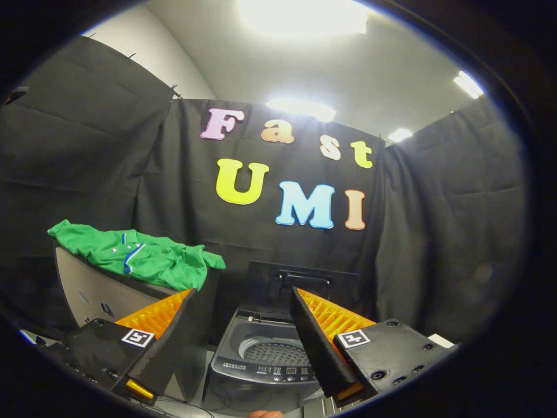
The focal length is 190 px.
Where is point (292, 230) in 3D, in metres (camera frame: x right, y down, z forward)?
(0.085, 0.150, 1.147)

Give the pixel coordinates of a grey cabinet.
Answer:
(94, 296)

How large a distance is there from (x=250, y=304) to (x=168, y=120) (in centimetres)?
138.8

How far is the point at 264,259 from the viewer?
1.08 meters

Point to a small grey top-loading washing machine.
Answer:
[259, 363]

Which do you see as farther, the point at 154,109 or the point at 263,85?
the point at 263,85

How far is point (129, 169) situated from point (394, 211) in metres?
1.69

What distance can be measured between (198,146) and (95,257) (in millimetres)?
1093

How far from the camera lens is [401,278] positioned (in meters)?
0.85

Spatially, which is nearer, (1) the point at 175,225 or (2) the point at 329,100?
(1) the point at 175,225

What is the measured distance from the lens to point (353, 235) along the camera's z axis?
1.21m

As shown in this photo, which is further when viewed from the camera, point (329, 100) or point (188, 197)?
point (329, 100)

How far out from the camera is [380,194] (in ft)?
4.11

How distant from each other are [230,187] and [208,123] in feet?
1.94

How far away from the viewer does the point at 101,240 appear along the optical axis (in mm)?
269

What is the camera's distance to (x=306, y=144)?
1.28 meters

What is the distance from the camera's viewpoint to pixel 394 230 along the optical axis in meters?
1.04

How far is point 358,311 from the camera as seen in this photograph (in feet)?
3.47

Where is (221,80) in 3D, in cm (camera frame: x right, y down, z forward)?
(-72.4, -219.3, 208.3)
